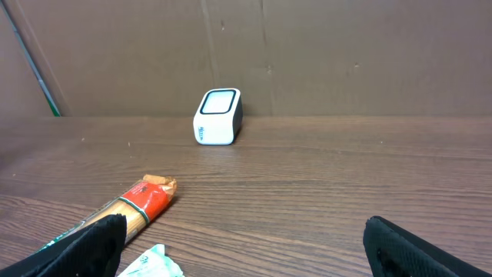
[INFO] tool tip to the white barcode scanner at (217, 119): 17.1 inches
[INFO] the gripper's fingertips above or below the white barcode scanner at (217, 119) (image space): below
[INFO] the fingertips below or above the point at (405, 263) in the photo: above
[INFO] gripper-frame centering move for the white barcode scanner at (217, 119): 2.2 inches to the left, 4.4 inches down
